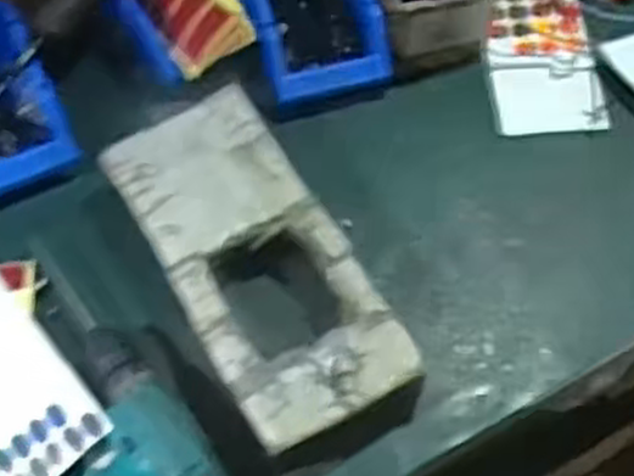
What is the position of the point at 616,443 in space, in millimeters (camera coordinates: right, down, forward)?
(436, 300, 1385)

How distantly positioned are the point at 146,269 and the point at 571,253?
393 mm

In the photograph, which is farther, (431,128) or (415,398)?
(431,128)

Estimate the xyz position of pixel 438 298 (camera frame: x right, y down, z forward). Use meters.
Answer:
(0.110, 0.055, 0.862)

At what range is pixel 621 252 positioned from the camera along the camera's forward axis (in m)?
0.876

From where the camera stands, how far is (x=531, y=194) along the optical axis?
92.0cm

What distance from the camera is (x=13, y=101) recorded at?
98.2 cm

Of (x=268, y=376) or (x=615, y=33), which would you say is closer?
(x=268, y=376)

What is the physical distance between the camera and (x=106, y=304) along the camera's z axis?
2.798 ft

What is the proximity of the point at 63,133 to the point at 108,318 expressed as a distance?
0.632ft

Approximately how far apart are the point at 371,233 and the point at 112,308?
247 mm

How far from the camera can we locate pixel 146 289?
875 millimetres

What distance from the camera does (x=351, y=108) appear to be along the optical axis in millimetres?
960

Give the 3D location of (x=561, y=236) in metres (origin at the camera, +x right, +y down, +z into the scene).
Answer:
(0.228, -0.001, 0.891)

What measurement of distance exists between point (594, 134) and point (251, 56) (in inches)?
13.59

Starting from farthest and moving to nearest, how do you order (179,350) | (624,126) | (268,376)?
(624,126)
(179,350)
(268,376)

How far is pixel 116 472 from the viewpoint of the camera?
742 millimetres

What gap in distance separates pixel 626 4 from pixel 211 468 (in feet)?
2.171

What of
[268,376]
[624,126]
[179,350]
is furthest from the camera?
[624,126]

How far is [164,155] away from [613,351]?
17.16 inches

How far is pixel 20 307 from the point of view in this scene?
841 millimetres

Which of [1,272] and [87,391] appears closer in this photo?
[87,391]

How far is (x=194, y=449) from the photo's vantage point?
74.8 cm
